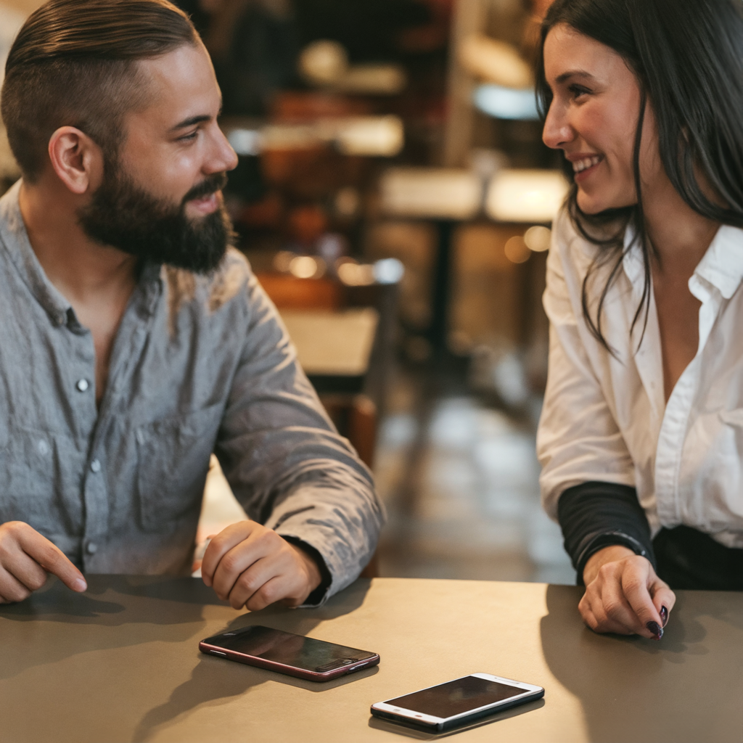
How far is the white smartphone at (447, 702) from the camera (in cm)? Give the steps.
Opposite edges: (371, 712), (544, 689)
Physical size across the view ≈ 14.0 cm
Apparent size = √((544 - 371)² + (712 - 689)²) = 175 px
Focal length ≈ 1940 px
Distance from the camera = focal length · physical size / apparent size = 1940 · 14.0 / 175 = 155.2 cm
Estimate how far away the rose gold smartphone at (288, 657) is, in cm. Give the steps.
Opposite edges: (199, 644), (379, 661)
Physical size across the view ≈ 15.2 cm
Apparent size = √((379 - 199)² + (661 - 644)²) = 181 px
Distance from the camera = focal length · physical size / apparent size = 1940 · 15.2 / 181 = 162.9 cm
